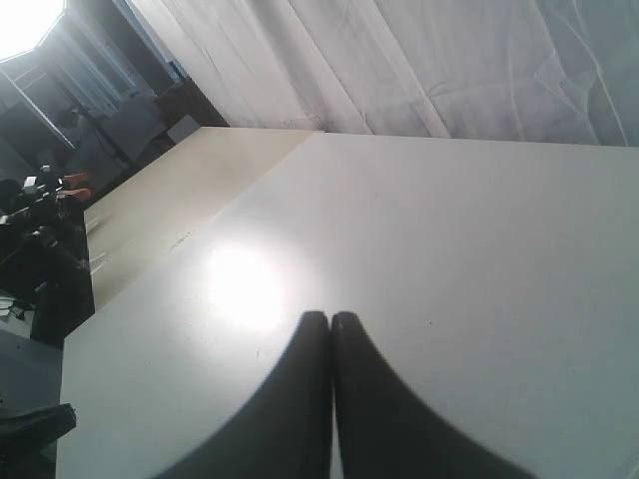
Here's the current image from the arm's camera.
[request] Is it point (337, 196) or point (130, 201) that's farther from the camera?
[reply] point (130, 201)
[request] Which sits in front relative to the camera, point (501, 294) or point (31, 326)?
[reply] point (501, 294)
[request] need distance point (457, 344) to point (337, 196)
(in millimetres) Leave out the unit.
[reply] 460
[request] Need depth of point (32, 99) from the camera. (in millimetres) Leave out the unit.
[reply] 4511
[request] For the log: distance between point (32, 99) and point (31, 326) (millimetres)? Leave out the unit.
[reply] 2834
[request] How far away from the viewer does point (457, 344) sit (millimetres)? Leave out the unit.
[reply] 467
